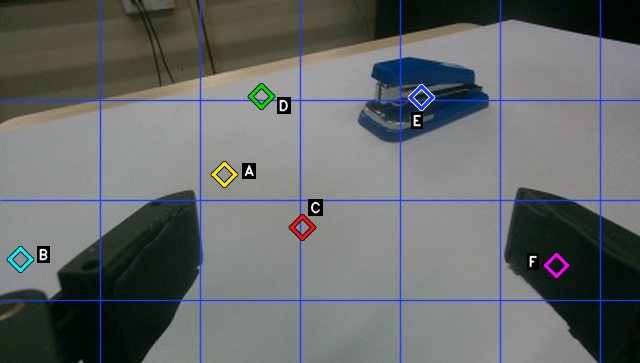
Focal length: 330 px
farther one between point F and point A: Point A.
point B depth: 199 mm.
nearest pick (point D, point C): Point C.
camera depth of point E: 298 mm.
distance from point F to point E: 245 mm.
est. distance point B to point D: 252 mm.
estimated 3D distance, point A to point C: 87 mm.
